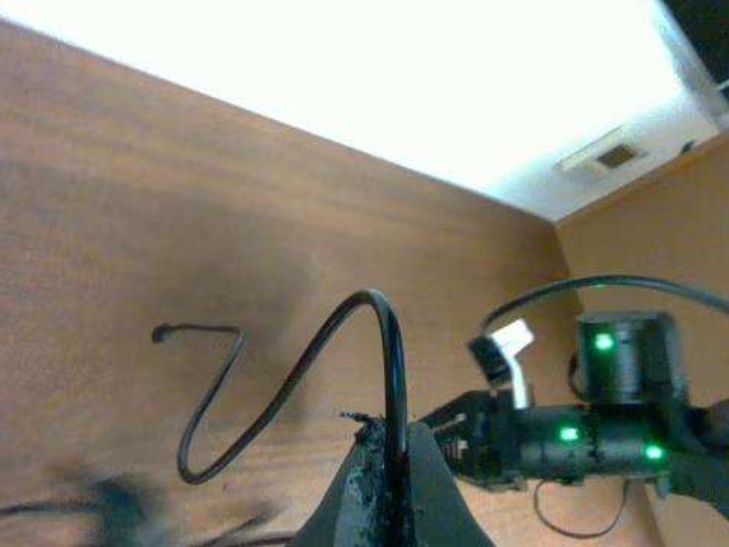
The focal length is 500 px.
Is the point at (404,193) located more distant from the camera compared to the point at (210,436)? Return a boolean.
True
what is distance of the point at (31,252) to the camera
Report lengths in centimetres.
40.1 cm.
Let me check the distance from the point at (474,470) to the point at (18,125). Report lengths in centimetres.
46.5 cm.
How far is the point at (628,246) away from the point at (31,252), in centimetres?
98.7 cm.
Which is nearer to us in this shot, the point at (628,246) or the point at (18,125)?
The point at (18,125).
Camera distance of the point at (410,462), in centimetres?
7.5 cm.
From where this photo was taken, how far away is the point at (474,470), in centimetres?
36.2 cm.
